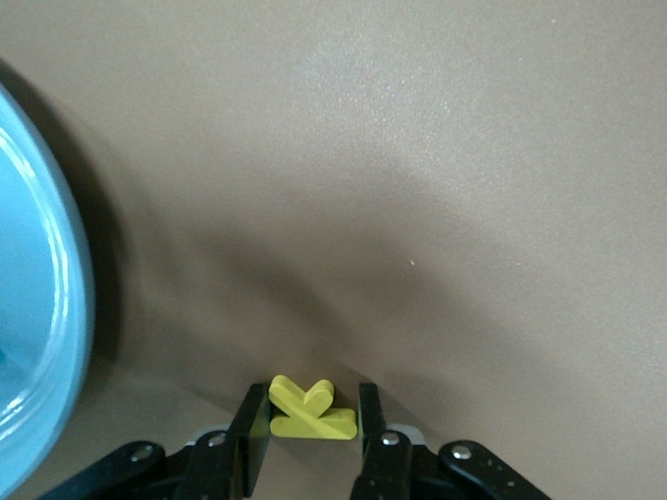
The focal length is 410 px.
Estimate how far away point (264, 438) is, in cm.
14.8
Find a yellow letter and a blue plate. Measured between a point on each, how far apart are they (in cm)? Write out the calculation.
Yellow letter: pixel (307, 407), depth ≈ 15.1 cm
Blue plate: pixel (41, 343), depth ≈ 15.2 cm
Difference across the image ≈ 10.4 cm
Depth difference = 15.2 - 15.1 = 0.1 cm
Distance = √(difference across the image² + depth difference²) = √(10.4² + 0.1²) = 10.4 cm
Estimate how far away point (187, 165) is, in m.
0.142
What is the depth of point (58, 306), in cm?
14.7
